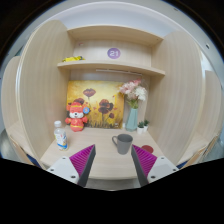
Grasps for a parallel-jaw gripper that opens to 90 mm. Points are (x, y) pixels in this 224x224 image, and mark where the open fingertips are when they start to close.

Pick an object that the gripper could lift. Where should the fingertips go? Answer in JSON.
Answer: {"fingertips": [[115, 143], [132, 146]]}

